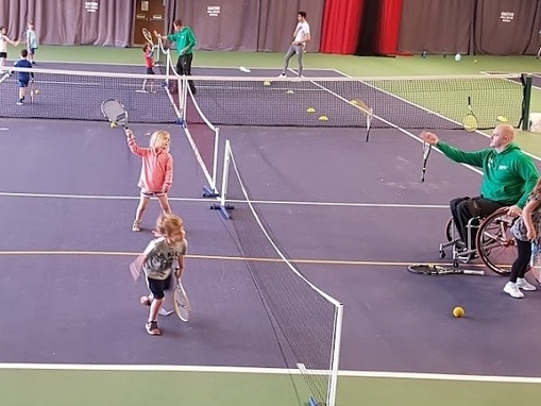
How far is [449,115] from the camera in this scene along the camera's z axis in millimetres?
19389

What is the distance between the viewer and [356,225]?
10628mm

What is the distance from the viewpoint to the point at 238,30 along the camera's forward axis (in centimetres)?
3142

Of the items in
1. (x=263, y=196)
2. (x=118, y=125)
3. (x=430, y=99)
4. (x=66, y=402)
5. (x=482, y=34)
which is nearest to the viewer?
(x=66, y=402)

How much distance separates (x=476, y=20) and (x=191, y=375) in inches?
1134

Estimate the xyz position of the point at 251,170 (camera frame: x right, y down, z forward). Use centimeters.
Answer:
(-30, -49, 1313)

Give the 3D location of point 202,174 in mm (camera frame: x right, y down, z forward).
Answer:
(-1011, -414, 12700)

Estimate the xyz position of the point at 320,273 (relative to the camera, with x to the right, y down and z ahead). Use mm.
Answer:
(490, 717, 8816)

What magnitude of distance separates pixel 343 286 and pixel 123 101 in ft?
38.1

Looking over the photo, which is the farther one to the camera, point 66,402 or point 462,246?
point 462,246

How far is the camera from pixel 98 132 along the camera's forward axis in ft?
50.1

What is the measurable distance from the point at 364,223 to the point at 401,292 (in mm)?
2362

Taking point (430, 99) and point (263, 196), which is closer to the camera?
point (263, 196)

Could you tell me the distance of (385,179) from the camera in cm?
1314

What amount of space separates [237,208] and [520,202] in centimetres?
356

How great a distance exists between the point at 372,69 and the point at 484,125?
959 cm

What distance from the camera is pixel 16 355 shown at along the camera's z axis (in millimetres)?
6333

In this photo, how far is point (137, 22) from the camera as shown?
102ft

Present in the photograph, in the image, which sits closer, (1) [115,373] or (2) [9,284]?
(1) [115,373]

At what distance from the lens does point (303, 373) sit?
6497 millimetres

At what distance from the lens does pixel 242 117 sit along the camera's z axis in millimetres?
17891

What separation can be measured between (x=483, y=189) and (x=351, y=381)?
3.50m

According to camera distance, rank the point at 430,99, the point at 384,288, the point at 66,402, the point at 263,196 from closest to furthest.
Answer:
the point at 66,402 → the point at 384,288 → the point at 263,196 → the point at 430,99
